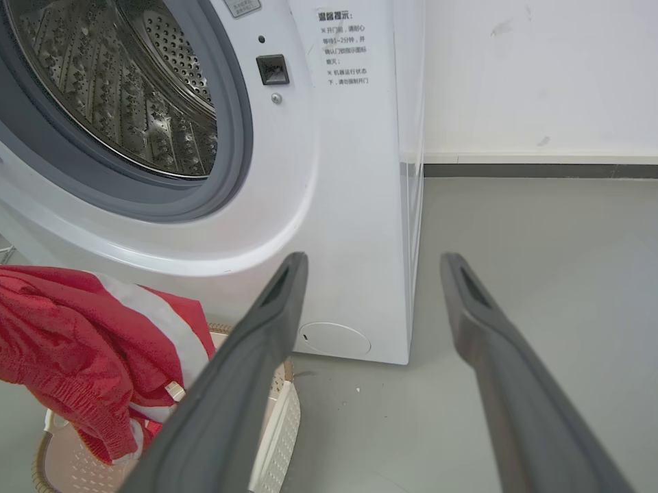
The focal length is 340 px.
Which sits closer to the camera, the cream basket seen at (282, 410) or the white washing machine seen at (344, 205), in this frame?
The white washing machine.
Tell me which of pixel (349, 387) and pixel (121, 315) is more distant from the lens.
Pixel (349, 387).
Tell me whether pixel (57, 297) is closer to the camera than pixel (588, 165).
Yep.
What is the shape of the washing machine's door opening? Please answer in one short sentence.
The door opening is round.
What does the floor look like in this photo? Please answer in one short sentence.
The floor is a smooth, plain grey surface.
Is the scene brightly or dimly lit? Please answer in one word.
Brightly
